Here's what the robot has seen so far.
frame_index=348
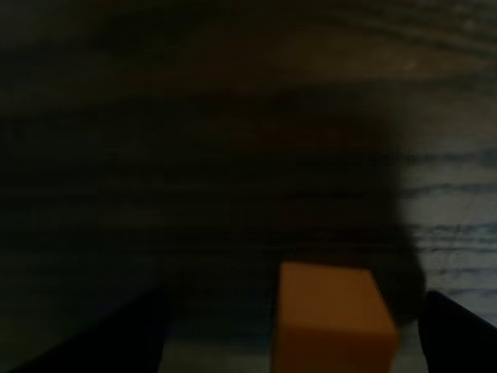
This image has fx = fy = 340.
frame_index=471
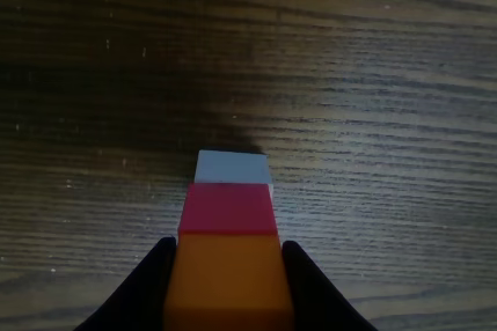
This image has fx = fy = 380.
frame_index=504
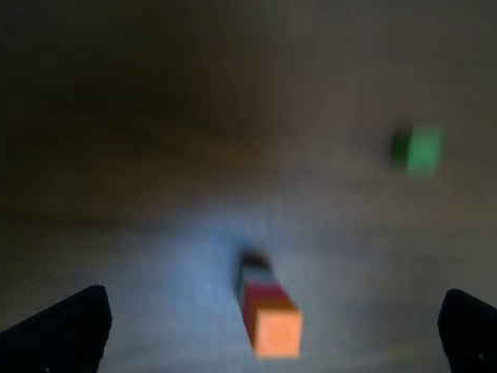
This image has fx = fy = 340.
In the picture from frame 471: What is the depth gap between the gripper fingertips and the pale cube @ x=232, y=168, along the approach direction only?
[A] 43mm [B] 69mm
[A] 43mm
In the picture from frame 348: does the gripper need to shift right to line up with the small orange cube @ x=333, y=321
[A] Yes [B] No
[A] Yes
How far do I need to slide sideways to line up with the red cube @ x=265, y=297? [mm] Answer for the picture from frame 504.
left 10mm
